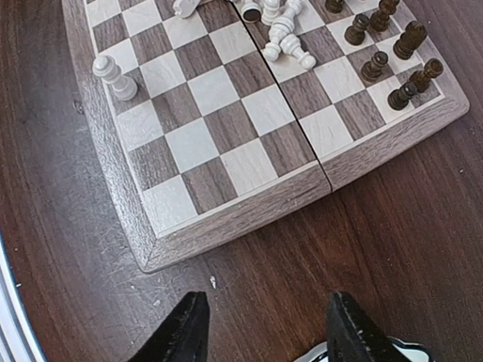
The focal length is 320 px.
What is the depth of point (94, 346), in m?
0.197
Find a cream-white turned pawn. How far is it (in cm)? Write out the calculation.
Location: (289, 44)
Edge pixels: (284, 38), (313, 67)
Apparent span = sqrt((313 - 284)^2 + (67 - 38)^2) = 41 px
True span ≈ 2.9 cm
Distance = focal length * true span / apparent span = 320 * 2.9 / 41 = 22.6 cm
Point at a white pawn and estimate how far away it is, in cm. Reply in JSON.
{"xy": [124, 88], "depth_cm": 21.2}
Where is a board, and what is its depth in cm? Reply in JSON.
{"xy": [229, 140], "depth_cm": 21.6}
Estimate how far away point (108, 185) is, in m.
0.208
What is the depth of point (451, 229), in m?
0.226
